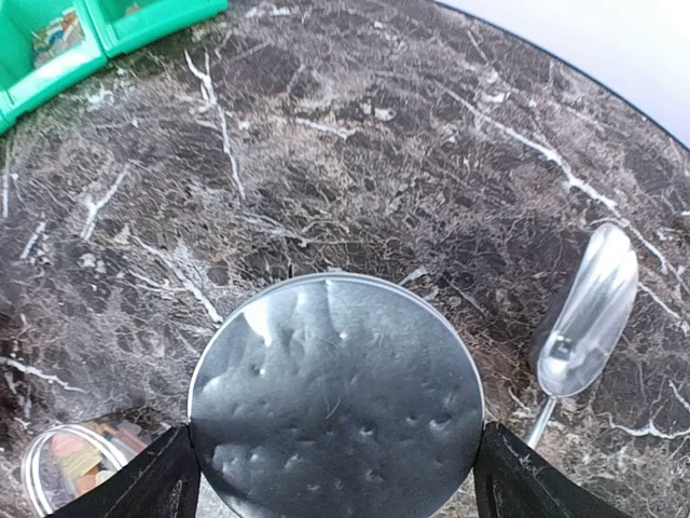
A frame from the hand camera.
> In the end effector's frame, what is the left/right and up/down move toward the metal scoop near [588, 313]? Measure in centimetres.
right 15.6 and down 2.5
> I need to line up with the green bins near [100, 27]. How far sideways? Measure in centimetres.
left 20.8
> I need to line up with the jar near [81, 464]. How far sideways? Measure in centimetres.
left 15.4
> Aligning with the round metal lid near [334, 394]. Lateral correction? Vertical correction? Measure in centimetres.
left 0.0 and up 1.6
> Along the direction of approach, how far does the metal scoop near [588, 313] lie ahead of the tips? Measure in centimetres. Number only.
9.6
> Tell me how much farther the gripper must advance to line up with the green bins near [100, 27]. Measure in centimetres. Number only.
23.8
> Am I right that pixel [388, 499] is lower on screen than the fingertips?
Yes
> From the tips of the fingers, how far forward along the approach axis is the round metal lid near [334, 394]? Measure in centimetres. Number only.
0.6
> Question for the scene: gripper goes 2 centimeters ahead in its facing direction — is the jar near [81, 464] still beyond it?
Yes
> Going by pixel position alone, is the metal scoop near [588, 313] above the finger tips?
Yes
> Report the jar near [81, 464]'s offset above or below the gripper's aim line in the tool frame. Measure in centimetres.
down 9.5
